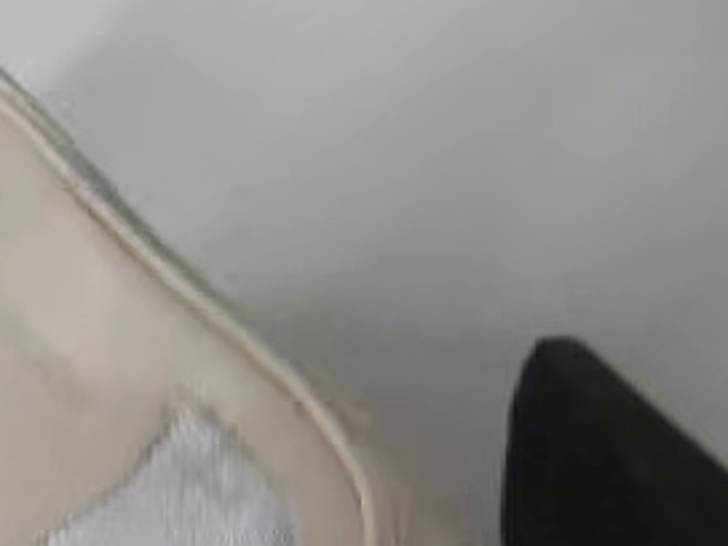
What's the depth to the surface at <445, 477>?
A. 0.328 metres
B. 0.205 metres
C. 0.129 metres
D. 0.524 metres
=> A.
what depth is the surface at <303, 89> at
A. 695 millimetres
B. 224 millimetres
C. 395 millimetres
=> C.
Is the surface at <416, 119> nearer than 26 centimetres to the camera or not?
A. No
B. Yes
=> A.
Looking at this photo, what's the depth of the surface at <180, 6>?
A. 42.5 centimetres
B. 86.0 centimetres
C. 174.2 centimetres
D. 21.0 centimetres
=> A.
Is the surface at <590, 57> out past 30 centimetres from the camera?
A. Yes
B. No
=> A.
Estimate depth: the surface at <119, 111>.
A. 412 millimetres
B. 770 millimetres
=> A.
